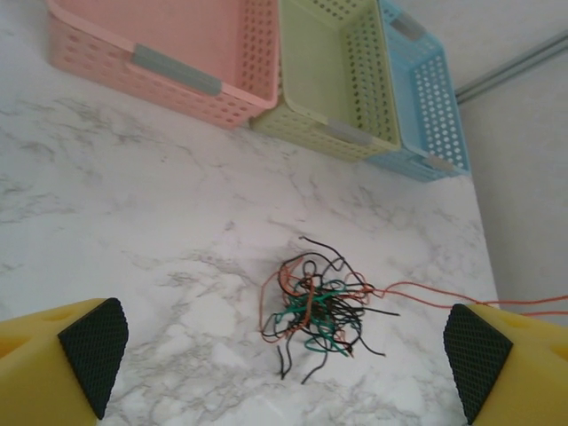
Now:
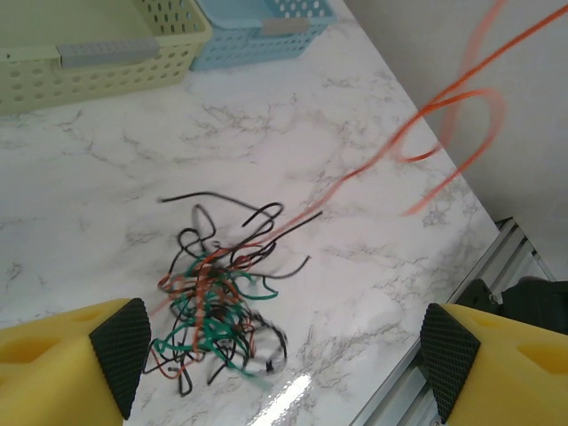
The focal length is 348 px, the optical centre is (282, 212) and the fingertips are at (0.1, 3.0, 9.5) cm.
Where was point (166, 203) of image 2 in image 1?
[316, 233]
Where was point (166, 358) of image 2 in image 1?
[279, 330]
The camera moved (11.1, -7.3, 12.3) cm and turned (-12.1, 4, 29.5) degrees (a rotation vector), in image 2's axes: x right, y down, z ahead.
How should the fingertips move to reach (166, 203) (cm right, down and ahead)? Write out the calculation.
Match in image 1: (316, 233)
Lens distortion: small
Corrected for the turn = (316, 233) rotated by (12.1, -4, -29.5) degrees = (280, 149)
Disparity in x = 280 - 166 = 114 px
Pixels from centre = 280 - 282 = -2 px
Depth = (focal length · move right - pixels from centre · move ahead) / disparity = (348 · 11.1 - (-2) · 12.3) / 114 = (3862.8 - (-24.6)) / 114 = 3887.4 / 114 = 34.1 cm
Right of the camera = (x - centre x) · depth / focal length = (166 - 282) · 34.1 / 348 = -11.4 cm
Down from the camera = (y - centre y) · depth / focal length = (203 - 212) · 34.1 / 348 = -0.9 cm
From the fingertips = (right, down, depth) - fingertips = (-11.4, -0.9, 34.1) - (0.1, 3.0, 9.5) = (-11.5, -3.9, 24.6) cm
If I closed now, would that point be between the fingertips? no
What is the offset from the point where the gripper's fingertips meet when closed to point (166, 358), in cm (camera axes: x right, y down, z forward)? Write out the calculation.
Match in image 1: (279, 330)
Lens distortion: small
Corrected for the turn = (279, 330) rotated by (12.1, -4, -29.5) degrees = (294, 248)
Disparity in x = 294 - 166 = 128 px
Pixels from centre = 294 - 282 = 12 px
Depth = (focal length · move right - pixels from centre · move ahead) / disparity = (348 · 11.1 - 12 · 12.3) / 128 = (3862.8 - 147.6) / 128 = 3715.2 / 128 = 29.0 cm
Right of the camera ≈ -9.8 cm
Down from the camera ≈ 12.4 cm
From the fingertips = (right, down, depth) - fingertips = (-9.8, 12.4, 29.0) - (0.1, 3.0, 9.5) = (-9.9, 9.4, 19.5) cm
If I closed now, would that point be between the fingertips? no
